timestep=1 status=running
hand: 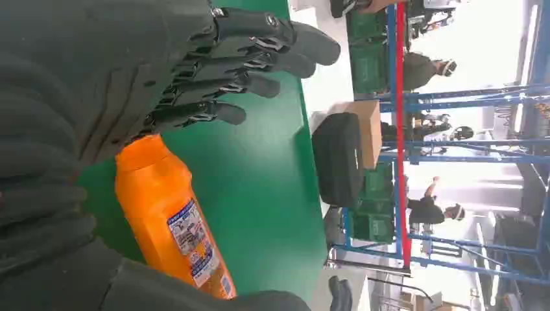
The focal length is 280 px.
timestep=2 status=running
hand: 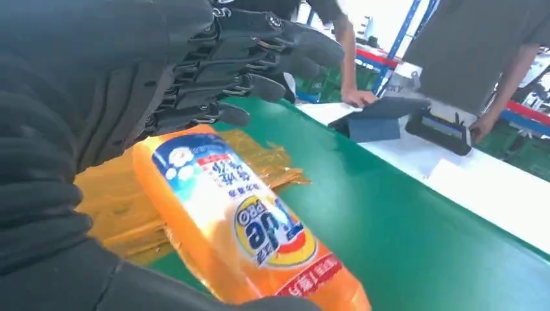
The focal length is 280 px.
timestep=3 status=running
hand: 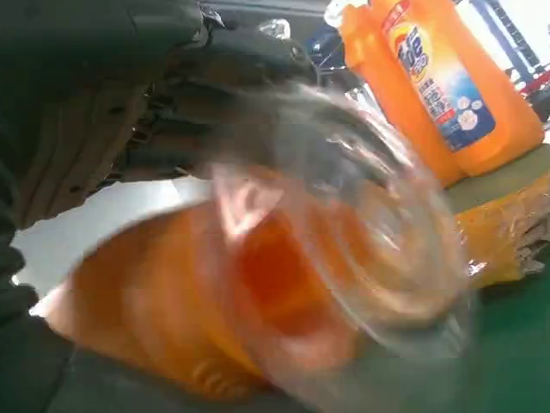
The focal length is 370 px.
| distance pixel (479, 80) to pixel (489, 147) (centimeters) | 7.1 |
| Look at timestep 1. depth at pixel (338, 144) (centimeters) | 82.2 |
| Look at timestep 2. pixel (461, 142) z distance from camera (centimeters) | 84.8 |
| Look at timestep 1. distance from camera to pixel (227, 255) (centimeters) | 46.3 |
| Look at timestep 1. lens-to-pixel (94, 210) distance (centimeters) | 27.2 |
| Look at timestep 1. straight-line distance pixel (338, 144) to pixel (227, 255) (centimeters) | 48.7 |
